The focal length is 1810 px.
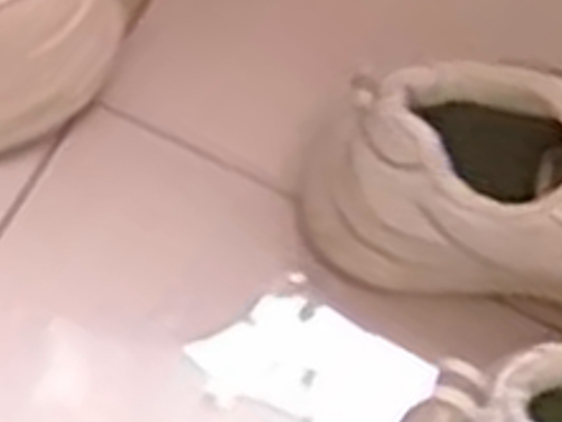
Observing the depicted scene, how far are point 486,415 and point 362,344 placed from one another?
81 mm

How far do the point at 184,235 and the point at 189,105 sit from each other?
0.151ft

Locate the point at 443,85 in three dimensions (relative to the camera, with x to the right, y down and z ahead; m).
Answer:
(0.049, -0.038, 0.553)

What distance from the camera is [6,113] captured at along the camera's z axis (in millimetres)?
578

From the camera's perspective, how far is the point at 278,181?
60.8 cm

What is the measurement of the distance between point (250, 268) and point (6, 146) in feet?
0.29

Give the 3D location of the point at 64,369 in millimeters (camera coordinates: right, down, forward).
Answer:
(-69, 51, 580)

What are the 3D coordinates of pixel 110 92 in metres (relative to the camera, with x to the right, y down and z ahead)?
(-0.058, -0.040, 0.614)

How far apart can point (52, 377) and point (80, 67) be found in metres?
0.10

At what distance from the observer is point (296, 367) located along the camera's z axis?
57.8cm

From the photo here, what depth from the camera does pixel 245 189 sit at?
1.997 ft

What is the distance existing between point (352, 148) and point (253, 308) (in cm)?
6.7

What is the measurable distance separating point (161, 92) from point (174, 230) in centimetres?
4.9

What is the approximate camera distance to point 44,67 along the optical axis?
576mm

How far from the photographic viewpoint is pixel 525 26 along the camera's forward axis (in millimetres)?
667

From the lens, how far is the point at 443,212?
55.4cm

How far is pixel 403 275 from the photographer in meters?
0.58

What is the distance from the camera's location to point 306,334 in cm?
58.1
